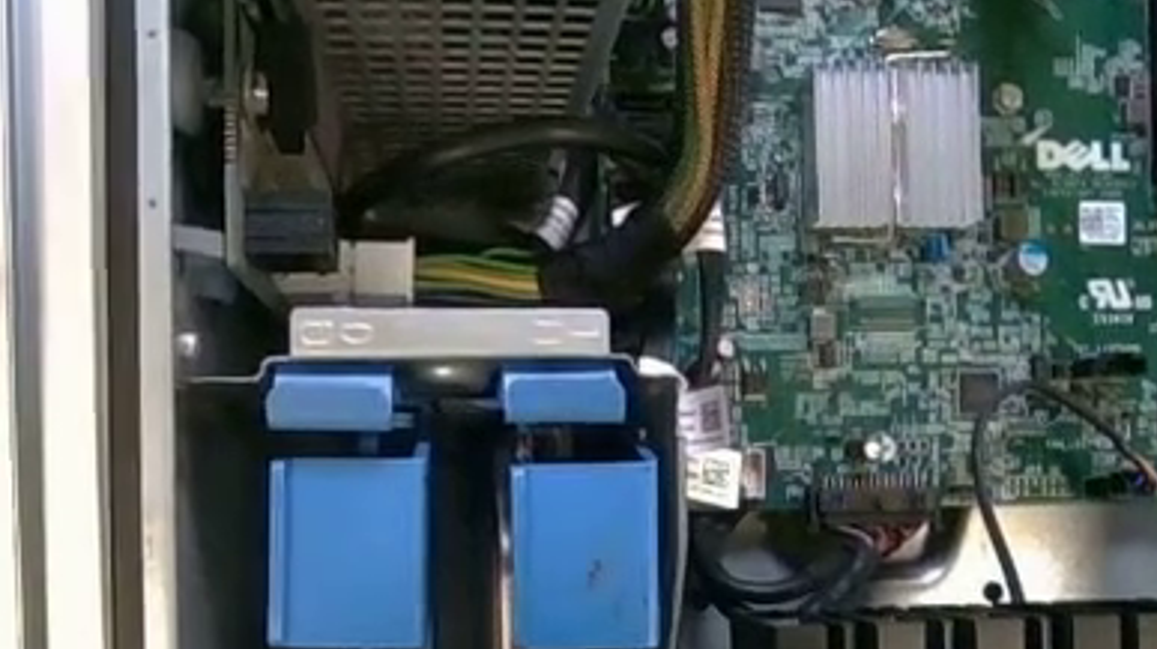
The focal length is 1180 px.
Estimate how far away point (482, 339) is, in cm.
16.5
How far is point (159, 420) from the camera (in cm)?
14.8
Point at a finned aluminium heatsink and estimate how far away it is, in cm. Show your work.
Location: (892, 124)
Edges: (812, 151), (982, 142)
Span in the image = √((982 - 812)² + (151 - 142)²) = 170 px
Actual span ≈ 4.5 cm
Distance = focal length × actual span / span in the image = 1180 × 4.5 / 170 = 31.2 cm
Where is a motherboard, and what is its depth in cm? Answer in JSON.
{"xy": [1152, 177], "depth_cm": 31.7}
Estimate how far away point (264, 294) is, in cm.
19.1
